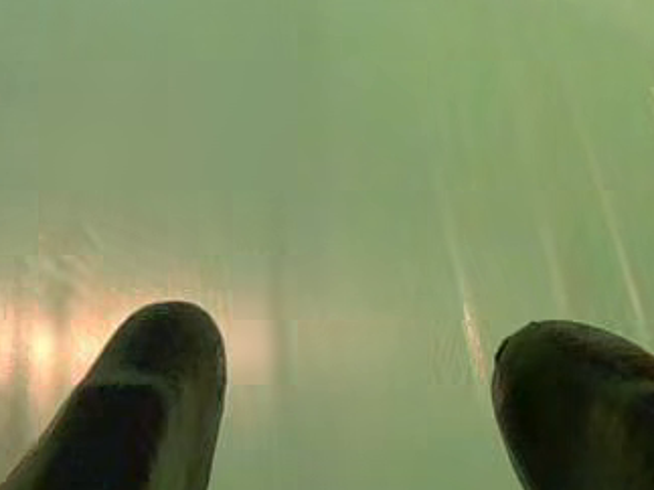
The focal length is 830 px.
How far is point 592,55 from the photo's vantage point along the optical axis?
34.1 centimetres

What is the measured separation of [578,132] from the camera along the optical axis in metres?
0.313

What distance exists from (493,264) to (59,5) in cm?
15.4

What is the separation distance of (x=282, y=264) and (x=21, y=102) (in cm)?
8.3

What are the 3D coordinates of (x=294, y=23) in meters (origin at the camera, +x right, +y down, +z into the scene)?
(-0.011, -0.074, 0.281)

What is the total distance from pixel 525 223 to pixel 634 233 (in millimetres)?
48

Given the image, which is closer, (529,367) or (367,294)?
(529,367)

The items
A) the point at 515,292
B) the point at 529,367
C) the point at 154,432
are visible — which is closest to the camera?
the point at 154,432

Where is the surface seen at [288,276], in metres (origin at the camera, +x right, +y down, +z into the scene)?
(-0.011, 0.009, 0.229)

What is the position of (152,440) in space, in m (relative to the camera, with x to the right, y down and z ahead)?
(-0.015, 0.017, 0.069)

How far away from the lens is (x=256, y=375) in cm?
20.9

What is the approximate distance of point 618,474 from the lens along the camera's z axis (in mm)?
75

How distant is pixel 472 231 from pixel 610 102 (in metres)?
0.105

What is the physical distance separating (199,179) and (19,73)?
57 millimetres

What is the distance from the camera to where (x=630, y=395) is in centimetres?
7.7

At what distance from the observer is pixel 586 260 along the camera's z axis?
28.2 centimetres

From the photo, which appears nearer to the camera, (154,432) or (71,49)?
(154,432)

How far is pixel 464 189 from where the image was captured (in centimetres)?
27.5

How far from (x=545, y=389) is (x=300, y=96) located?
0.613 ft

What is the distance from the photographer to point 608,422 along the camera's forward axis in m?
0.078

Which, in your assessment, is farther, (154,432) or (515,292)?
(515,292)

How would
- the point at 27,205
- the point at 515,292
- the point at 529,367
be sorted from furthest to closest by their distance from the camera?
1. the point at 515,292
2. the point at 27,205
3. the point at 529,367

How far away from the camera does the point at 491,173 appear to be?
0.283 metres
